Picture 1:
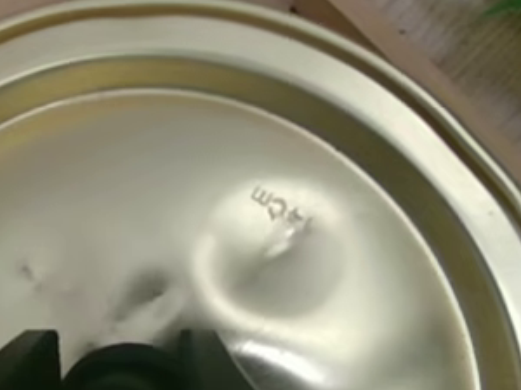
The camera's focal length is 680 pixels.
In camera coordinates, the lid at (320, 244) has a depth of fourteen centimetres.
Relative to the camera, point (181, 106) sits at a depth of fourteen centimetres.
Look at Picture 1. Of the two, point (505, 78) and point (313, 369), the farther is point (505, 78).
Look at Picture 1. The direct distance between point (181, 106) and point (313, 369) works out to six centimetres.
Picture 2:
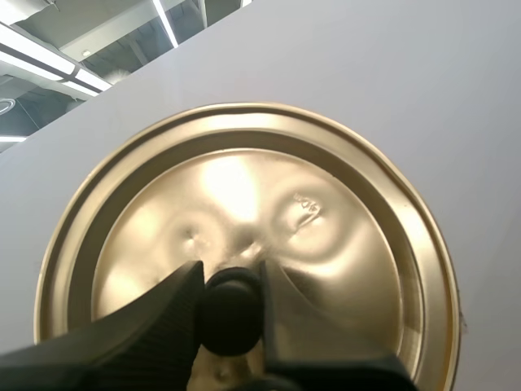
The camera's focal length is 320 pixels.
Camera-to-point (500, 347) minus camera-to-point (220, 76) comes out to nine centimetres.
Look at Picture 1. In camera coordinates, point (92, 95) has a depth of fourteen centimetres.
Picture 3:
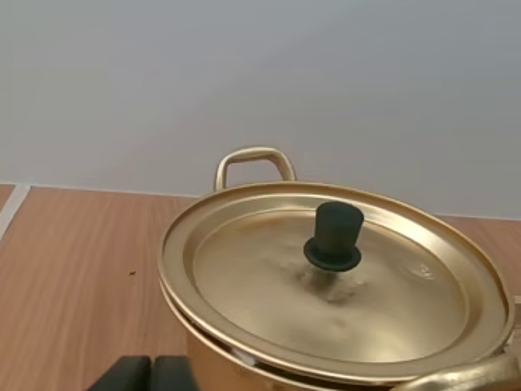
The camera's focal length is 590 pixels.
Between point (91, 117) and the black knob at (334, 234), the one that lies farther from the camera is point (91, 117).
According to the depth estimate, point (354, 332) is twenty-five centimetres from the camera.
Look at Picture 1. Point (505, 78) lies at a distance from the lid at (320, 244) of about ten centimetres.
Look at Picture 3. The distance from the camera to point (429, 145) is forty-eight centimetres.
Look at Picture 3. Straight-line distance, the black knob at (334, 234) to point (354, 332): five centimetres.
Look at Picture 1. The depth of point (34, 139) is fourteen centimetres.
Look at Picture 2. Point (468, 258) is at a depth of forty-five centimetres.
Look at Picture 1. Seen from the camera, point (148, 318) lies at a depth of thirteen centimetres.
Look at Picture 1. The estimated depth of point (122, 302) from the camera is fourteen centimetres.
